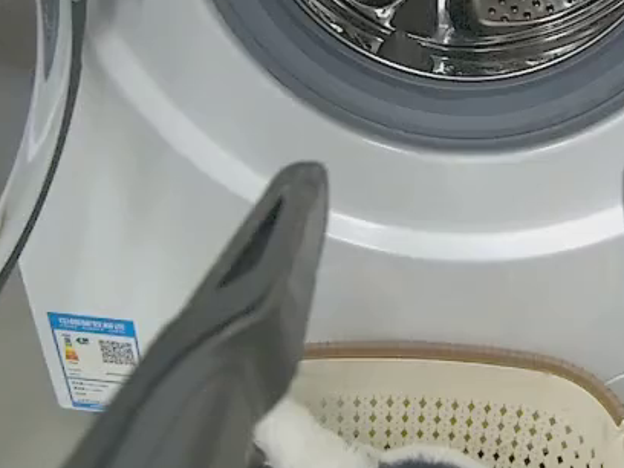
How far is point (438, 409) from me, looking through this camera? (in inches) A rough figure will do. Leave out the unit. 23
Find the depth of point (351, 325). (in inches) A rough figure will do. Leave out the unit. 23
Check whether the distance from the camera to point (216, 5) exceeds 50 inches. no
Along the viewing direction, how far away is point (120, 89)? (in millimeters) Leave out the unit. 521
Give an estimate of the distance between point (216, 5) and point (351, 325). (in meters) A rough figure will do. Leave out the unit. 0.25
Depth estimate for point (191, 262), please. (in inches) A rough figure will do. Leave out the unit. 23
